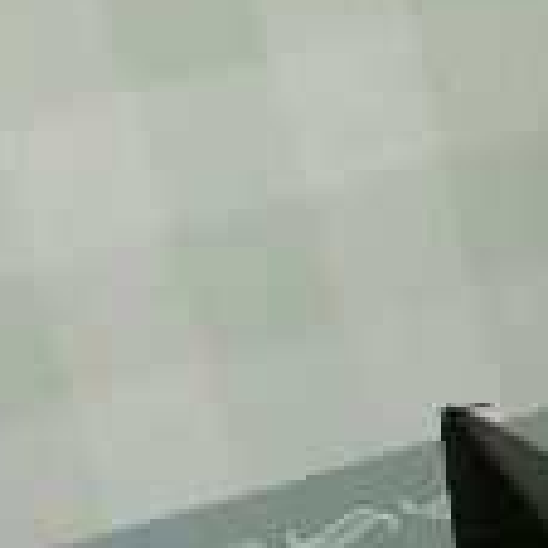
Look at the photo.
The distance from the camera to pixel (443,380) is 334 mm.
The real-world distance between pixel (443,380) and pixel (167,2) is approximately 131 mm.
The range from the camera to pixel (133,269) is 322 mm.
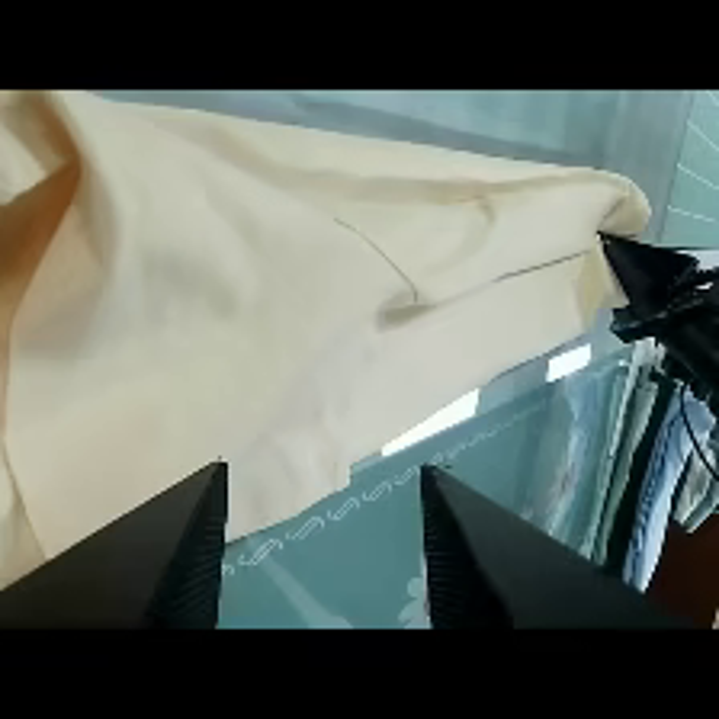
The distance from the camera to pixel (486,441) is 552 mm.
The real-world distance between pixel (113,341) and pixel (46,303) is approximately 29 mm.
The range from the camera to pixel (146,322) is 258 mm.
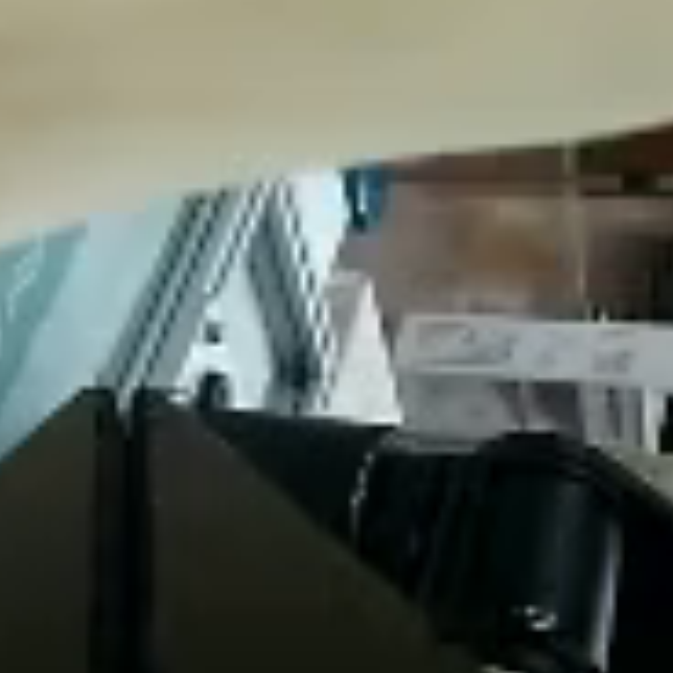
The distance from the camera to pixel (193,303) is 586 mm.
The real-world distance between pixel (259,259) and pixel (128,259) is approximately 131 mm.
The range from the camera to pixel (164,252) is 576 mm.
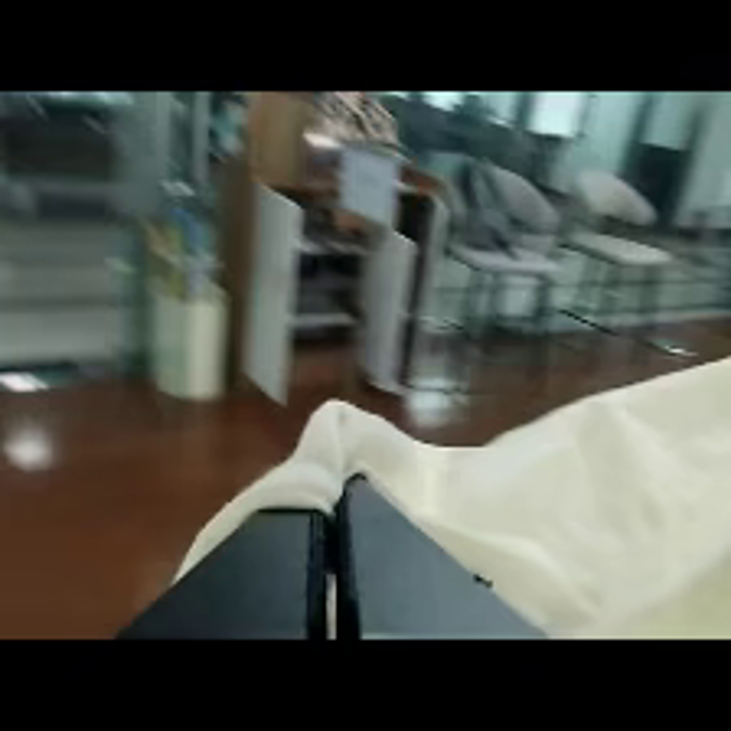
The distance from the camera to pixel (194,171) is 2295 mm.
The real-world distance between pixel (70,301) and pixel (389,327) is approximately 1052 mm.
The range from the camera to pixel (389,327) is 2526 mm.
